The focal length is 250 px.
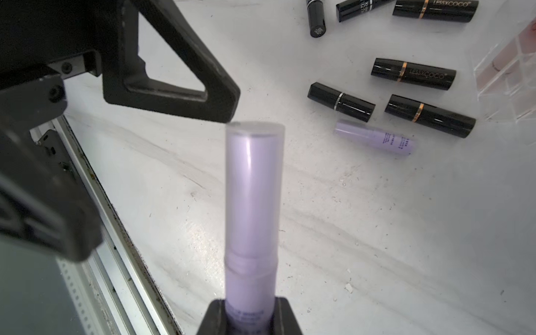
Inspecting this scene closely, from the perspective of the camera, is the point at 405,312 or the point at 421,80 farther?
the point at 421,80

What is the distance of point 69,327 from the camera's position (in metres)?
0.329

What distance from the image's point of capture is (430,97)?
29.1 cm

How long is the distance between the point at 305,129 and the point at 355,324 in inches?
8.09

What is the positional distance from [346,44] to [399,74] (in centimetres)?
7.9

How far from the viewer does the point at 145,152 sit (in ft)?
1.192

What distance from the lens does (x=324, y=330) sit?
262mm

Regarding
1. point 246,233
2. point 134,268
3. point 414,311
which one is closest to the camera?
point 246,233

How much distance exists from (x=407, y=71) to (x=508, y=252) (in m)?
0.187

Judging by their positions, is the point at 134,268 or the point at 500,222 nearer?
the point at 500,222

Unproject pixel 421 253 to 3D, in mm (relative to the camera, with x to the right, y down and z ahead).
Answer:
(152, 80, 259)

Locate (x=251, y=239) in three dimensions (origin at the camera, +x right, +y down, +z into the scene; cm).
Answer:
(-0.5, 2.1, 7.7)

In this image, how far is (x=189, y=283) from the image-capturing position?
1.003 ft

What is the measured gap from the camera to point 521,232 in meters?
0.247

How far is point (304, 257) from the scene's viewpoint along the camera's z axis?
282 mm

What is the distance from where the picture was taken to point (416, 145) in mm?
283

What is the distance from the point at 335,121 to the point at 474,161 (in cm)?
14.1
